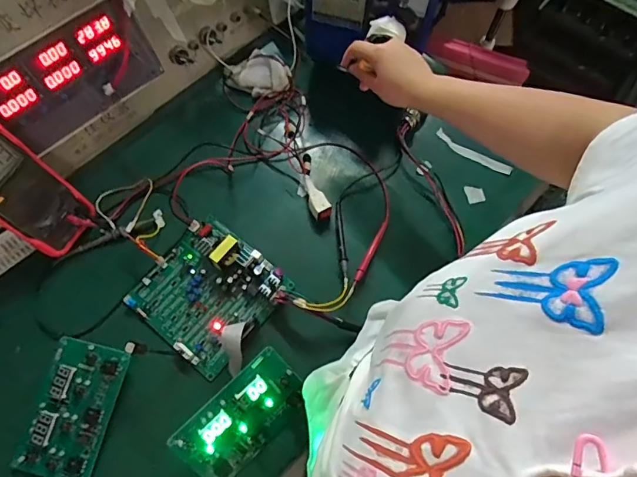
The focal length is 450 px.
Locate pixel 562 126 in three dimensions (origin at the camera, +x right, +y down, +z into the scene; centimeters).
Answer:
(24.5, -11.3, 44.7)

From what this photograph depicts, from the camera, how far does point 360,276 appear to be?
2.137ft

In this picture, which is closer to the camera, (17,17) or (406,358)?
(406,358)

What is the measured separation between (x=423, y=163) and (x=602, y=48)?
95.8 cm

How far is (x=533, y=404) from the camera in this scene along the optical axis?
0.216m

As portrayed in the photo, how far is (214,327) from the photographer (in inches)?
24.92

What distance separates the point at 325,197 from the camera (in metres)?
0.689

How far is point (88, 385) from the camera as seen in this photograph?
23.03 inches

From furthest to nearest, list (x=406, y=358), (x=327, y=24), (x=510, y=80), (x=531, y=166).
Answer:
(x=510, y=80) → (x=327, y=24) → (x=531, y=166) → (x=406, y=358)

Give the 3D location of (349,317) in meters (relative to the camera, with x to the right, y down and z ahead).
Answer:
(0.044, 0.111, 0.628)

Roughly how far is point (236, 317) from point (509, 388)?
462 millimetres

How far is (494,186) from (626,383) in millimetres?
570

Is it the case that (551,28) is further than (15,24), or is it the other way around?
(551,28)

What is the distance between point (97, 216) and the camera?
0.670 m

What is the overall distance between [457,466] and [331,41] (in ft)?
2.117

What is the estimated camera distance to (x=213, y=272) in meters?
0.655

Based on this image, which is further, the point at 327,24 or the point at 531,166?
the point at 327,24

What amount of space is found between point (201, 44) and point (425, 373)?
2.145ft

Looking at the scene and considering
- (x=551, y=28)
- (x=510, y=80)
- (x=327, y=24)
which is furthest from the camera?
(x=551, y=28)

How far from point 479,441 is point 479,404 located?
1.9cm

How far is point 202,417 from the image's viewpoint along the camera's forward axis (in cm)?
54.5

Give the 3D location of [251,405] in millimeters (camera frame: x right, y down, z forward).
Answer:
(-84, 211, 564)

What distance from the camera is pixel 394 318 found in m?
0.314
